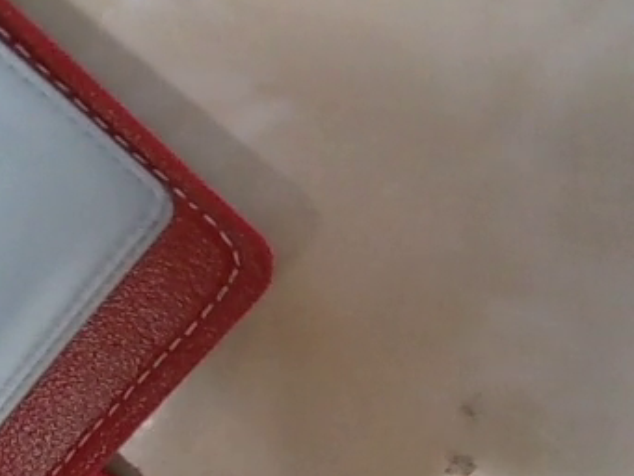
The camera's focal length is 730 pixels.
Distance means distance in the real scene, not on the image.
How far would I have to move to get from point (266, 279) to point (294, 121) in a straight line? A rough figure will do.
approx. 2 cm
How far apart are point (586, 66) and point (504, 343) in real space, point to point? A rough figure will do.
approx. 4 cm
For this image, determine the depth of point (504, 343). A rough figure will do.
approx. 10 cm
